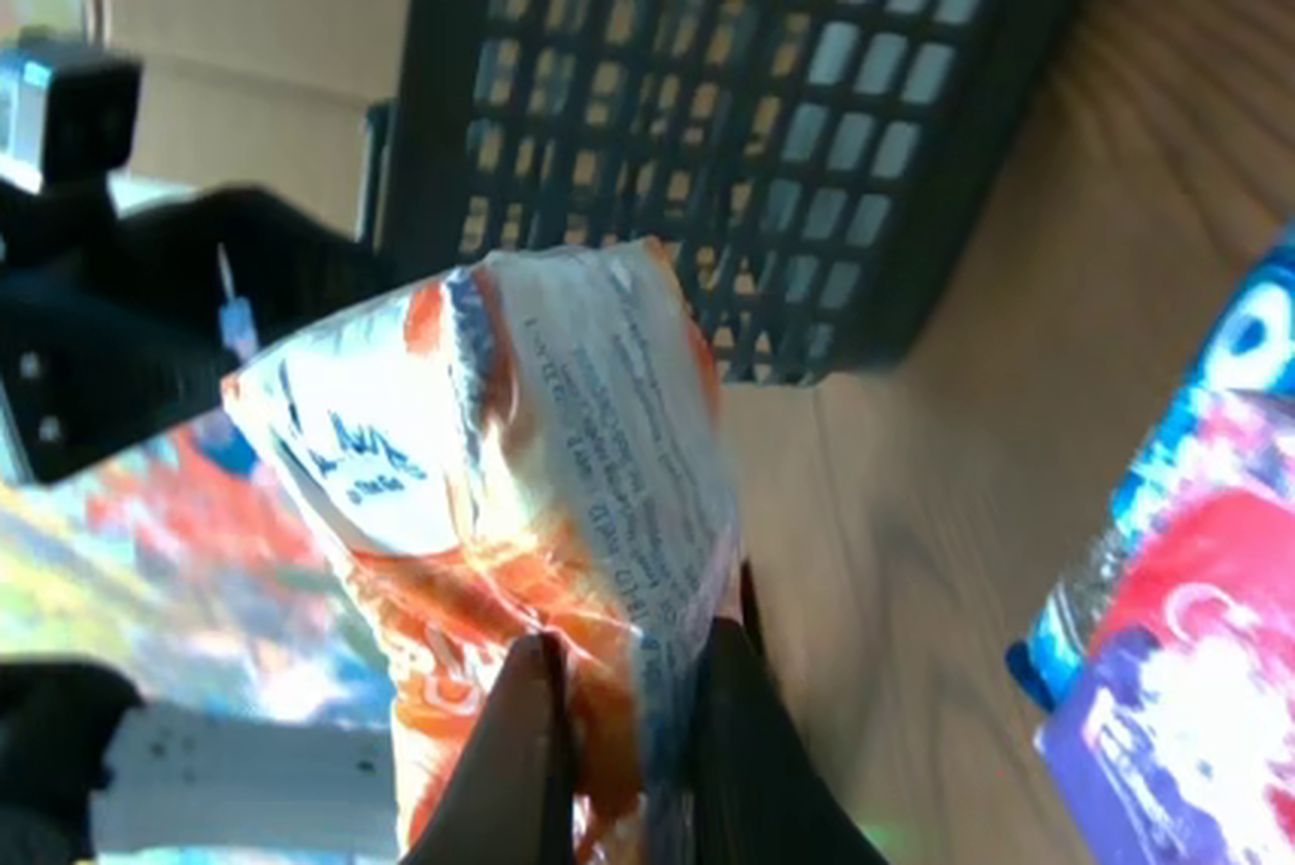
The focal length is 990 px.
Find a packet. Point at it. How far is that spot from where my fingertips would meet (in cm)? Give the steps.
Where the fingertips would meet: at (604, 709), depth: about 9.5 cm
Packet: at (477, 417), depth: about 7.6 cm
Ahead = object depth - fingertip depth = 7.6 - 9.5 = -1.9 cm
Right of the fingertips: about -1.0 cm
Down from the fingertips: about -2.9 cm
Total distance = sqrt(ahead^2 + right^2 + down^2) = sqrt((-1.9)^2 + (-1.0)^2 + (-2.9)^2) = 3.6 cm
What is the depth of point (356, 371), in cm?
8.2
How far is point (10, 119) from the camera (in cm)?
30.7
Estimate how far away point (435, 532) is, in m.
0.08
